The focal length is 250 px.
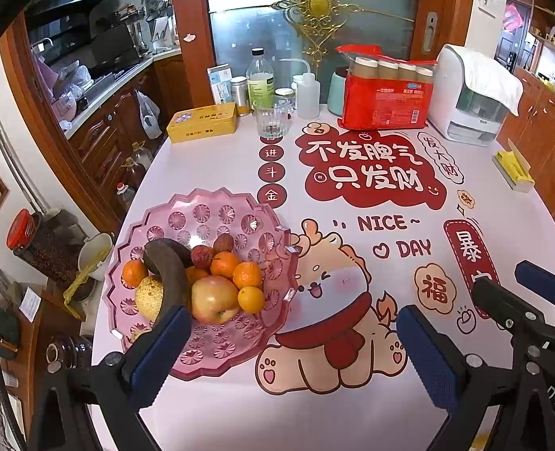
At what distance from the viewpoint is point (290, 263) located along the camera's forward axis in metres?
0.29

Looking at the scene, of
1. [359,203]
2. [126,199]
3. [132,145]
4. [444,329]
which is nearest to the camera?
[444,329]

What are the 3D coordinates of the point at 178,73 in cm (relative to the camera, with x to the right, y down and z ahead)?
(-86.1, -130.0, 169.3)

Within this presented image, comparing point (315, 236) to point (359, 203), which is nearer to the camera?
point (315, 236)

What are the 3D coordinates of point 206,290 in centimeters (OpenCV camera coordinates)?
(-8.4, 7.5, 27.4)

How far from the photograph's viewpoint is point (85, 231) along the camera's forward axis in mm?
1106

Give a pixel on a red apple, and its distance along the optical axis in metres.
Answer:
(215, 297), 0.272 metres

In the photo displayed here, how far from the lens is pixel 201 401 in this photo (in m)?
0.25

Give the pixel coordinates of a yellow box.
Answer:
(511, 167)

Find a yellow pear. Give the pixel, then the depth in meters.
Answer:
[149,291], 0.268 meters

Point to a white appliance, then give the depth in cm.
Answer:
[469,94], 43.9 cm

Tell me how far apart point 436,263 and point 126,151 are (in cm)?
174.2

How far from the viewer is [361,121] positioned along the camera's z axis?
1.833 ft

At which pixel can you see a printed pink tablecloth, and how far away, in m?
(373,426), 0.214 m

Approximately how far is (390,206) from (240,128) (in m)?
0.42

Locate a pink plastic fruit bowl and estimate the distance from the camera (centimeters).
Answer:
(229,213), 37.3 centimeters

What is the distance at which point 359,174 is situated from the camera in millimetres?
483

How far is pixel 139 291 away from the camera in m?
0.27

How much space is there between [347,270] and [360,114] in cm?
40.6

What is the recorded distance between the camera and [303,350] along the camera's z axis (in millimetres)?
288

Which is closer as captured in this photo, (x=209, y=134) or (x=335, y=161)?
(x=335, y=161)

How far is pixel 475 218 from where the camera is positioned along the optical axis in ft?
1.32

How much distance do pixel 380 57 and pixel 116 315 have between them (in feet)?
2.39
